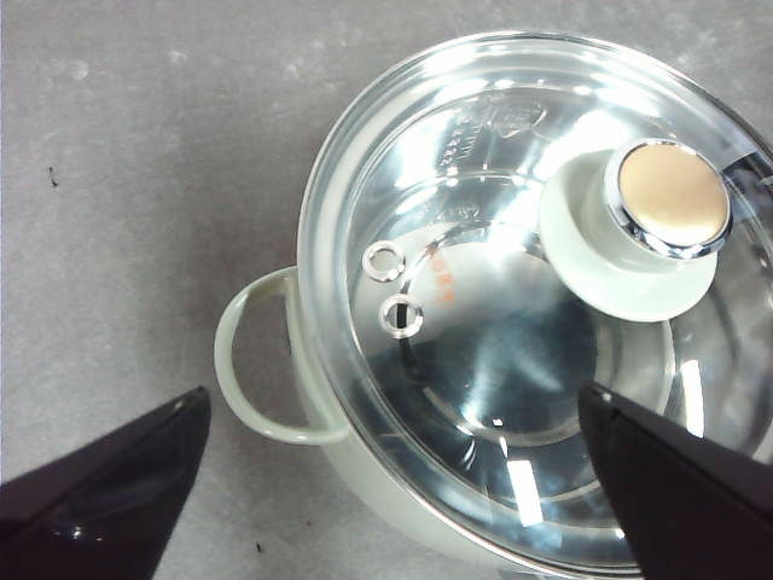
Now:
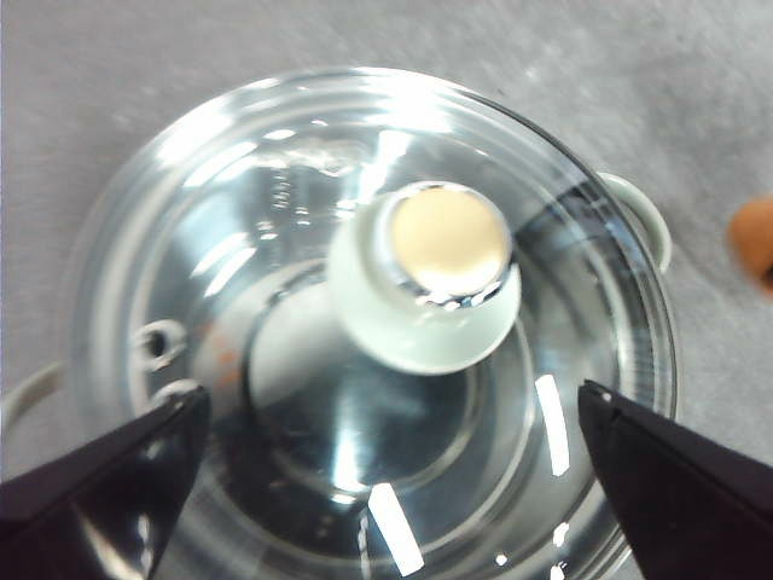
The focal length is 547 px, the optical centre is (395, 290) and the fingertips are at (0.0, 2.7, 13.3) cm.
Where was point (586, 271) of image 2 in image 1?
[751, 253]
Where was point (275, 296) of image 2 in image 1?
[436, 244]
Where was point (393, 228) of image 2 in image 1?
[624, 174]
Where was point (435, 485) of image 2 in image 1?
[550, 449]
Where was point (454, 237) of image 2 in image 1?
[679, 191]
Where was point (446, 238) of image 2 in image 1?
[672, 191]
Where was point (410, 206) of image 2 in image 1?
[641, 157]
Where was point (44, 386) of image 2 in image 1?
[266, 286]
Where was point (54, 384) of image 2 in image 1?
[276, 285]
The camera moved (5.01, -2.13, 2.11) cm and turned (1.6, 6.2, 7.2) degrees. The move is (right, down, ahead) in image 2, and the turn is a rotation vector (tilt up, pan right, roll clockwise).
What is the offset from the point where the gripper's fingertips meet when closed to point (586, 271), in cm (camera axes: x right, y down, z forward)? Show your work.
In image 1: (751, 253)
Lens distortion: small
With the camera's turn undone = (751, 253) rotated by (-1.6, -6.2, -7.2) degrees = (666, 232)
Shift in x = 666 − 586 = 80 px
Pixels from centre = 666 − 395 = 271 px
Depth = (focal length × move right − pixels from centre × move ahead) / shift = (547 × 5.01 − 271 × 2.11) / 80 = (2740.47 − 571.81) / 80 = 2168.66 / 80 = 27.1 cm
Right of the camera = (x − centre x) × depth / focal length = (586 − 395) × 27.1 / 547 = 9.5 cm
Down from the camera = (y − centre y) × depth / focal length = (271 − 290) × 27.1 / 547 = -0.9 cm
Offset = (right, down, depth) − fingertips = (9.5, -0.9, 27.1) − (0.0, 2.7, 13.3) = (9.5, -3.6, 13.8) cm
Between the fingers? no
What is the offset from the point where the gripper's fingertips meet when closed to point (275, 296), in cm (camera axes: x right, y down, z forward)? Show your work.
In image 1: (436, 244)
Lens distortion: small
With the camera's turn undone = (436, 244) rotated by (-1.6, -6.2, -7.2) degrees = (372, 258)
Shift in x = 372 − 275 = 97 px
Pixels from centre = 372 − 395 = -23 px
Depth = (focal length × move right − pixels from centre × move ahead) / shift = (547 × 5.01 − (-23) × 2.11) / 97 = (2740.47 − (-48.53)) / 97 = 2789 / 97 = 28.8 cm
Right of the camera = (x − centre x) × depth / focal length = (275 − 395) × 28.8 / 547 = -6.3 cm
Down from the camera = (y − centre y) × depth / focal length = (296 − 290) × 28.8 / 547 = 0.3 cm
Offset = (right, down, depth) − fingertips = (-6.3, 0.3, 28.8) − (0.0, 2.7, 13.3) = (-6.3, -2.4, 15.5) cm
Between the fingers? no
